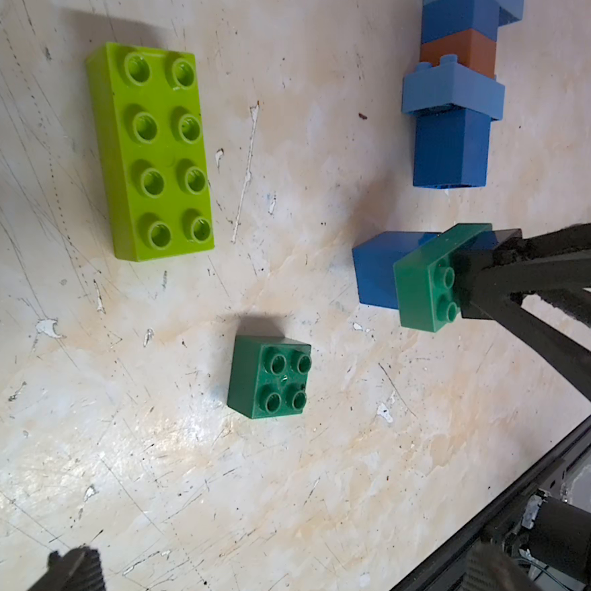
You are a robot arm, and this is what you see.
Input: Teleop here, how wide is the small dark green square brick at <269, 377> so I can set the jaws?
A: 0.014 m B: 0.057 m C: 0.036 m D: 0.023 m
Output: C: 0.036 m
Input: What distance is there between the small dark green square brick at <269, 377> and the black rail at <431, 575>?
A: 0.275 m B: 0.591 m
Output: A: 0.275 m
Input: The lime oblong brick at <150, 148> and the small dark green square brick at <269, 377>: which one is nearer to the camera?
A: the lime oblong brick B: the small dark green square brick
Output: A: the lime oblong brick
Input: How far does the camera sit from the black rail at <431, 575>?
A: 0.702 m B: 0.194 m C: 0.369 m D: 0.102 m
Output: C: 0.369 m
